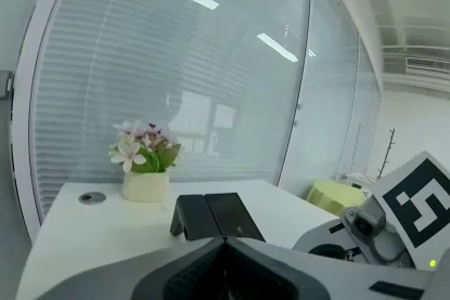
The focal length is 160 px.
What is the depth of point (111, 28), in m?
0.339
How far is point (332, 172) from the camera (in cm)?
138.1
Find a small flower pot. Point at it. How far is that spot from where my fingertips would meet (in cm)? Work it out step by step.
Where the fingertips would meet: pixel (234, 233), depth ≈ 11.0 cm
Small flower pot: pixel (140, 187), depth ≈ 37.5 cm
Forward = object depth - fingertip depth = 37.5 - 11.0 = 26.5 cm
Right of the fingertips ≈ -21.2 cm
Down from the fingertips ≈ 2.0 cm
Distance = √(forward² + right² + down²) = √(26.5² + (-21.2)² + 2.0²) = 34.0 cm
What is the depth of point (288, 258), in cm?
7.0
